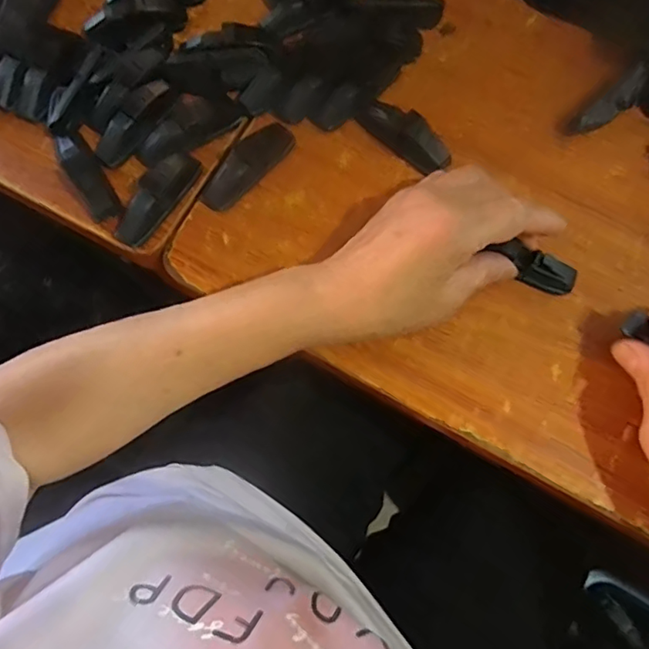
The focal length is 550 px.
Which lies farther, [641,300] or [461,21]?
[461,21]

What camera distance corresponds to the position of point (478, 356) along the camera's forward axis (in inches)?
13.47

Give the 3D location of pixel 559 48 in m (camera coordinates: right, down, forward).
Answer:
(0.176, -0.206, 0.405)

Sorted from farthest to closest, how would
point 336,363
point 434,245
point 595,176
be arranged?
point 595,176 → point 336,363 → point 434,245

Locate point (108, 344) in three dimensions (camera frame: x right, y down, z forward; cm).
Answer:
(-11.8, 1.1, 30.0)

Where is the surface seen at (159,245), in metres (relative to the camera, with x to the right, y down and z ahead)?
(-0.109, -0.053, 0.361)

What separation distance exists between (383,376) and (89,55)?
0.979 feet

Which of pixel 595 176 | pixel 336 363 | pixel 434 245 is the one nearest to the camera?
pixel 434 245

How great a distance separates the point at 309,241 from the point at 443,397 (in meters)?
0.132

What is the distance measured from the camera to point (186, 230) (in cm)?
36.2

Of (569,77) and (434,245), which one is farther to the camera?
(569,77)

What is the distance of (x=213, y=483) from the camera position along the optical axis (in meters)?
0.409

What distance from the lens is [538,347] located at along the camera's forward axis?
0.346m

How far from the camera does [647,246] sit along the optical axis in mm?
361

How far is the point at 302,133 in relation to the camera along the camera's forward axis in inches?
14.86

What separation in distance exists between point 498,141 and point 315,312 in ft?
0.654

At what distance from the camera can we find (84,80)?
37.3 cm

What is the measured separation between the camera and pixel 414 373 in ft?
1.114

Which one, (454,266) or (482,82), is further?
(482,82)

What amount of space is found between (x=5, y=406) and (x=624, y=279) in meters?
0.378

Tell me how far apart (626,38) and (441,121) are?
0.150m

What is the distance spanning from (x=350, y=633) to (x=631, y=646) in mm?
477

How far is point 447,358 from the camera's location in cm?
34.1
